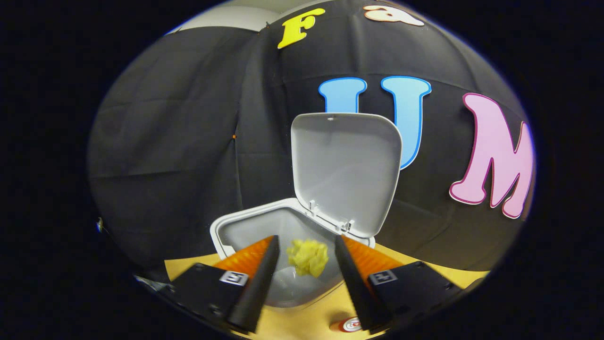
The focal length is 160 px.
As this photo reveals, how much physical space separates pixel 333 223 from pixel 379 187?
0.11 metres

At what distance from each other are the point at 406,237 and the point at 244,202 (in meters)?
0.67

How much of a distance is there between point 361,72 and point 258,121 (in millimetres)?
430

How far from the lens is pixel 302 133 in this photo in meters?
0.26

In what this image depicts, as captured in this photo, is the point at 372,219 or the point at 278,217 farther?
the point at 278,217

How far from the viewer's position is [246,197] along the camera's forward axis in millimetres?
638

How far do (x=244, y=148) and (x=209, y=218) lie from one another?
23.22 inches

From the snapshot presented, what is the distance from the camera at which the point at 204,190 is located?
697mm

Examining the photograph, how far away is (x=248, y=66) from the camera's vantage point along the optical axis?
0.46 meters

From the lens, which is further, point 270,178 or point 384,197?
point 270,178

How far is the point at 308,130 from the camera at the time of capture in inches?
9.85

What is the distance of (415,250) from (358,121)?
0.51 m

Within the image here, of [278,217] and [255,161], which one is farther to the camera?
[255,161]

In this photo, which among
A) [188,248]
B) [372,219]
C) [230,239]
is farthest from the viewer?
[188,248]

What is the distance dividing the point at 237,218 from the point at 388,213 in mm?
421

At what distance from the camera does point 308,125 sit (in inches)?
9.72

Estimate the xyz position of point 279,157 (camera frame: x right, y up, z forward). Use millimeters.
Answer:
(-90, 73, 550)

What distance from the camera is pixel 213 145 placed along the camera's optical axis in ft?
1.95

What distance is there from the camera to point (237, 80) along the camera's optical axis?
0.48 meters

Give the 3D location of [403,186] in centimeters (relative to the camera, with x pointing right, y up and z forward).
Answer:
(27.4, -3.7, 34.6)

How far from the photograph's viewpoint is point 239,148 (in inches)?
22.62

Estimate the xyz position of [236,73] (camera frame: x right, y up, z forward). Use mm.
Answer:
(-294, 504, 471)

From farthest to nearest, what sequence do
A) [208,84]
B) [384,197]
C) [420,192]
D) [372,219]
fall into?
1. [208,84]
2. [420,192]
3. [372,219]
4. [384,197]
